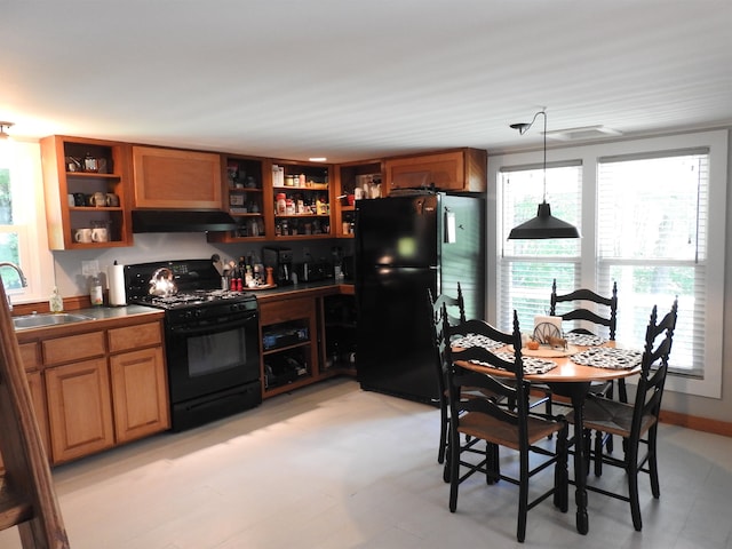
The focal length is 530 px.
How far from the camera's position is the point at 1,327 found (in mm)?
692

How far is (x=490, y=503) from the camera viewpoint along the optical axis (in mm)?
2820

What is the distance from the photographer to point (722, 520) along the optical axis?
2.61 m

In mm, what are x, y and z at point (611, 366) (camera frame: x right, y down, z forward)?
(1242, 466, 2697)

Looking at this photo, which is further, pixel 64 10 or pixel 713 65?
pixel 713 65

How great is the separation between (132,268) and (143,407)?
1141 mm

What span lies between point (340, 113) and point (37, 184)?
229cm

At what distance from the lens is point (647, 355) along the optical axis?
2529 millimetres

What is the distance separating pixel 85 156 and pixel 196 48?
2444mm

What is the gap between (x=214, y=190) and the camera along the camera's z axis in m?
4.39

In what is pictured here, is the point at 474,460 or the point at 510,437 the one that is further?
the point at 474,460

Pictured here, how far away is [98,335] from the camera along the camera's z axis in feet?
11.2

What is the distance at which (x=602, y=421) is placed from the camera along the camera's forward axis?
273 centimetres

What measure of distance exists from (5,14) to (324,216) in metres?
4.06

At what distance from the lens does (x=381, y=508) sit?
279 cm

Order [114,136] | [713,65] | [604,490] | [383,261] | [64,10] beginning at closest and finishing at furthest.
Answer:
[64,10]
[713,65]
[604,490]
[114,136]
[383,261]

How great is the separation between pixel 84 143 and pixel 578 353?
3.50 metres

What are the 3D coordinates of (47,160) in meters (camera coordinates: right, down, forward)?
(-2.19, -0.78, 3.66)

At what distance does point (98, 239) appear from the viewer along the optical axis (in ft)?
12.6

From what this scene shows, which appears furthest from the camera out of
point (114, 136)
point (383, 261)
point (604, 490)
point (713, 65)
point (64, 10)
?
point (383, 261)

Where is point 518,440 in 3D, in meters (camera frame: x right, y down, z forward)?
(0.73, 0.79, 2.54)

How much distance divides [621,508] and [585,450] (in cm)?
33

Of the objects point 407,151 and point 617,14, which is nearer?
point 617,14
